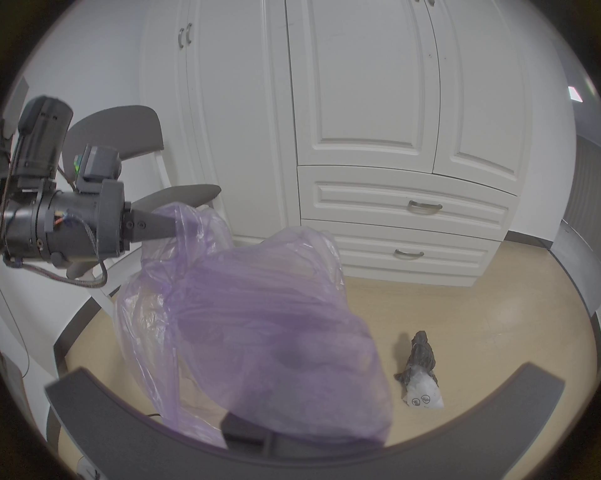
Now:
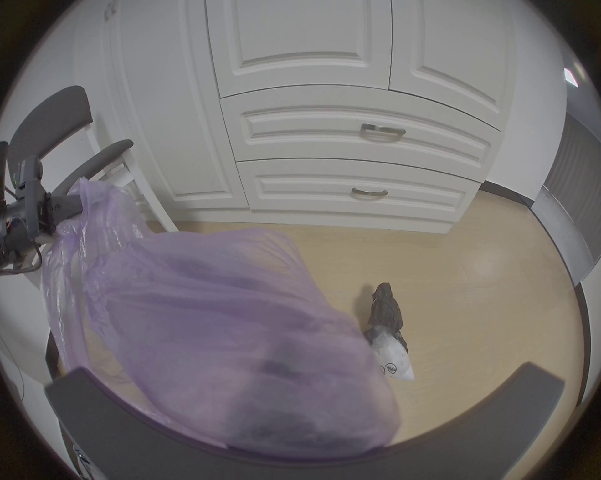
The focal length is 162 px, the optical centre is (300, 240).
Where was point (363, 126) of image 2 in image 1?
[410, 202]
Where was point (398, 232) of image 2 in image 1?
[429, 286]
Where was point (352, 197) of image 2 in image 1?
[394, 256]
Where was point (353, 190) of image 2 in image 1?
[396, 251]
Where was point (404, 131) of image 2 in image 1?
[441, 206]
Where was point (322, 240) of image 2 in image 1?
[365, 291]
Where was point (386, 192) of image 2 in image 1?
[422, 253]
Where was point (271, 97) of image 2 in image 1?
[341, 173]
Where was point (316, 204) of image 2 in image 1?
[363, 260]
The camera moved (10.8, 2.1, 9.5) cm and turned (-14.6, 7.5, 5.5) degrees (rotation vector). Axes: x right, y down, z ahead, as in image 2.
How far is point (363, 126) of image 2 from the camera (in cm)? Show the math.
Same point in image 1: (410, 202)
Lens distortion: too large to triangulate
Depth ≈ 31.9 cm
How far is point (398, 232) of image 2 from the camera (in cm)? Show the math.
Same point in image 1: (429, 286)
Lens distortion: too large to triangulate
Depth ≈ 56.1 cm
